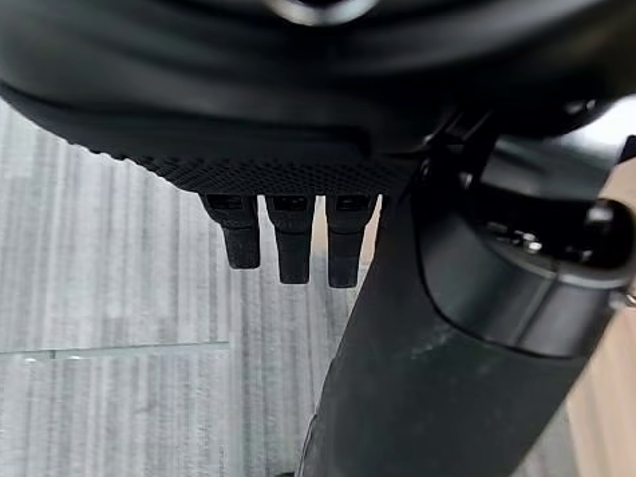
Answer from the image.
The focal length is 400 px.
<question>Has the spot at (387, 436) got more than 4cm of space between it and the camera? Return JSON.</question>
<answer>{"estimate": true}</answer>
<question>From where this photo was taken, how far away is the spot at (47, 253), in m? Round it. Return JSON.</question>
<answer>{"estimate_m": 0.60}</answer>
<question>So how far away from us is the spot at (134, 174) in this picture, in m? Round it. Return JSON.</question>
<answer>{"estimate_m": 0.66}</answer>
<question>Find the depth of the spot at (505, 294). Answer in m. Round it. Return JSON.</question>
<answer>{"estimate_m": 0.05}</answer>
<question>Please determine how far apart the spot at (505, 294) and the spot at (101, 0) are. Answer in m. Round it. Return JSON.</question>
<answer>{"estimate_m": 0.06}</answer>
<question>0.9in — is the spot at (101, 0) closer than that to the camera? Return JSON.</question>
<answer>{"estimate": false}</answer>
